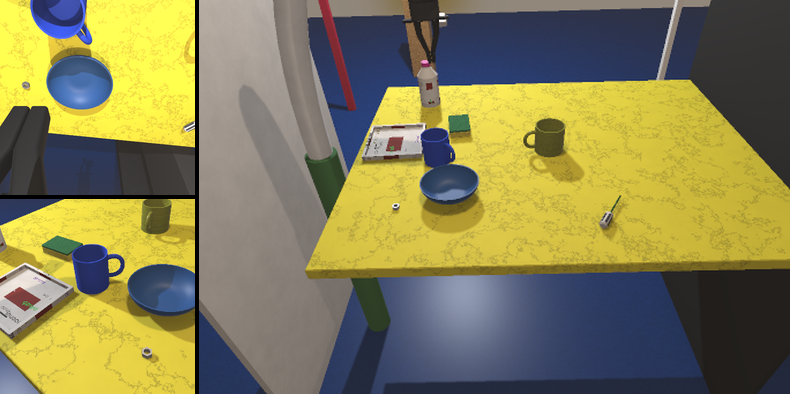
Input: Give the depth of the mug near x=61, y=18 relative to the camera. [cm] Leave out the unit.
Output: 32.0
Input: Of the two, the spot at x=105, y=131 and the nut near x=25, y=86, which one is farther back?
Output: spot at x=105, y=131
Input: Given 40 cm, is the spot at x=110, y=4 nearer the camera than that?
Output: yes
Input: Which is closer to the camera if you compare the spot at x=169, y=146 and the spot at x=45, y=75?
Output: spot at x=45, y=75
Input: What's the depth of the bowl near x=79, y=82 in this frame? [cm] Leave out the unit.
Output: 41.8
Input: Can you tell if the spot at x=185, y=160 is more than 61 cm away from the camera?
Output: yes
